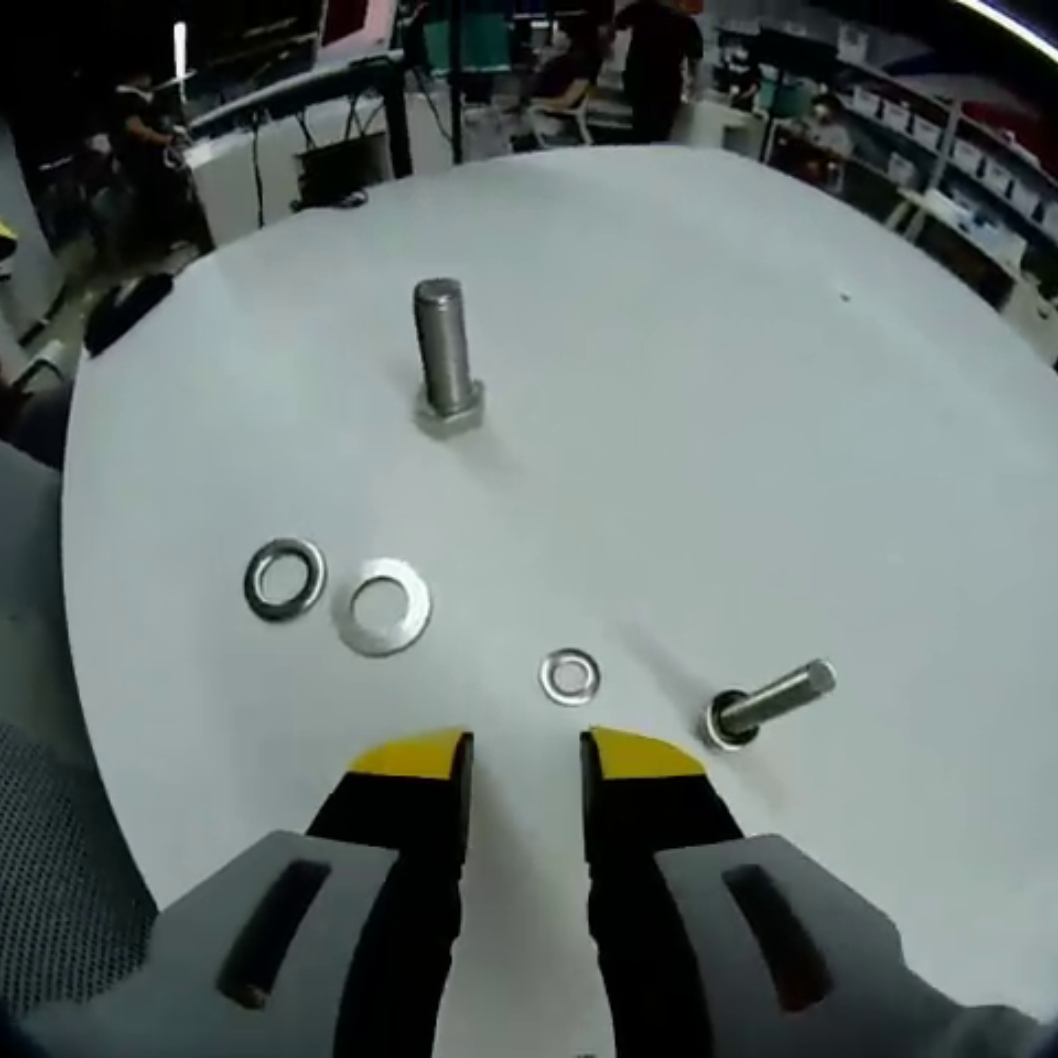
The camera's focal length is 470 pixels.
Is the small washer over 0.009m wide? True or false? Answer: true
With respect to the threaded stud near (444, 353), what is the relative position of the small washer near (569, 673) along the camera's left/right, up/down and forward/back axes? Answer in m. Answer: 0.045m to the right, then 0.116m down, then 0.026m back
